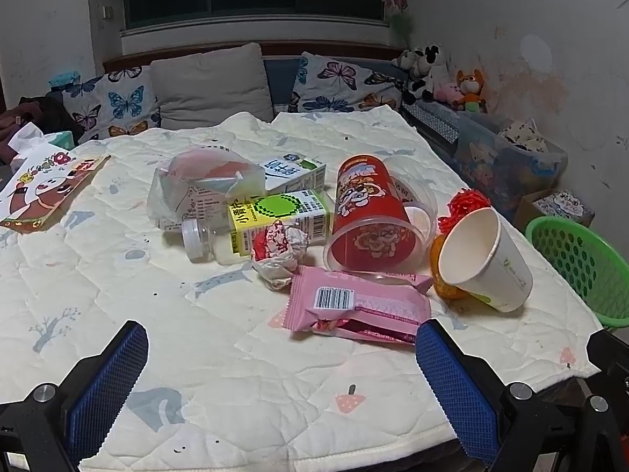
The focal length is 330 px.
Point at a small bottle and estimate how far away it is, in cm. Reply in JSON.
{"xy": [202, 236], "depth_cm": 32.7}
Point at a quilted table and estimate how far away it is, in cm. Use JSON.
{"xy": [76, 273], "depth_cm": 32.5}
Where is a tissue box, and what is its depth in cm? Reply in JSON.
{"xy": [57, 139], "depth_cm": 60.6}
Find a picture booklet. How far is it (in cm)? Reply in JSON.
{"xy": [46, 187], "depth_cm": 48.7}
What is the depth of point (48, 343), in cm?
24.3
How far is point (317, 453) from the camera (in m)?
0.181
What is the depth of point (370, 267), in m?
0.302
